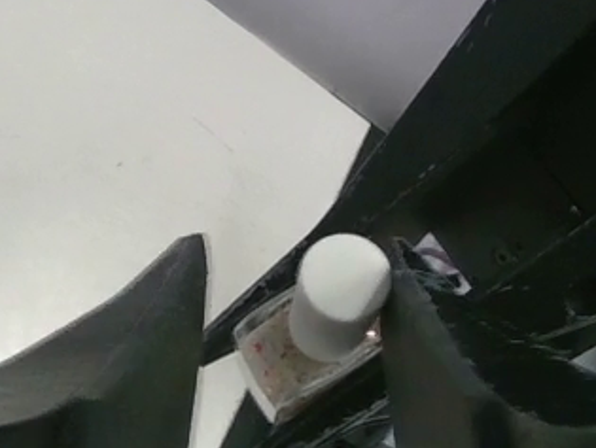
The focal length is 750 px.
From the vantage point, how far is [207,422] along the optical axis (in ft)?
1.842

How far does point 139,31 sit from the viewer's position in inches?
26.68

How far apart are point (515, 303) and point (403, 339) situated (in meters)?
0.053

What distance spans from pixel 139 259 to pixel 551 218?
1.477ft

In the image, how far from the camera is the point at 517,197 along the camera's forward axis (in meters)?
0.179

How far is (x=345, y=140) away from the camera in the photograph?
29.52 inches

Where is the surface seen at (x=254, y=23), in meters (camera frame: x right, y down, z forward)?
(-0.047, -0.219, 0.796)

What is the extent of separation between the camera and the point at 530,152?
17.3 centimetres

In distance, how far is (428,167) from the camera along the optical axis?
162 millimetres

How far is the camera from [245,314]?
17.5cm

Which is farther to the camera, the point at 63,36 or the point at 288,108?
the point at 288,108

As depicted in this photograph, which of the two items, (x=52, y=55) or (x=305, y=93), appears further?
(x=305, y=93)

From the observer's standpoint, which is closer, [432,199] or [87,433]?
[87,433]

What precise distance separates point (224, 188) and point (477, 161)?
49.4 centimetres

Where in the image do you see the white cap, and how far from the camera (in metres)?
[343, 286], 0.131 metres

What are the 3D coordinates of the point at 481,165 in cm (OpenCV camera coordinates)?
(4.3, -1.4, 17.3)

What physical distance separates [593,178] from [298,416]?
83 mm

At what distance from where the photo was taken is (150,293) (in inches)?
4.37
